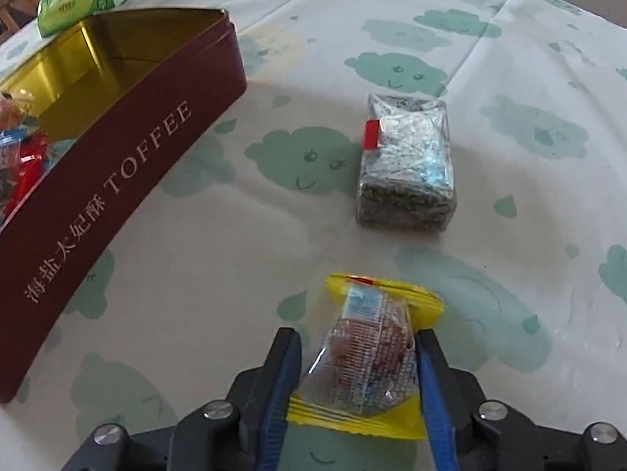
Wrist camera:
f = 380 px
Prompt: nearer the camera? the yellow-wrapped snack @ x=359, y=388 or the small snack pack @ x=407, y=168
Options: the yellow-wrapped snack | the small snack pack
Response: the yellow-wrapped snack

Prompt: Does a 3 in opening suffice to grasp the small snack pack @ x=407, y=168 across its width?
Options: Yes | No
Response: Yes

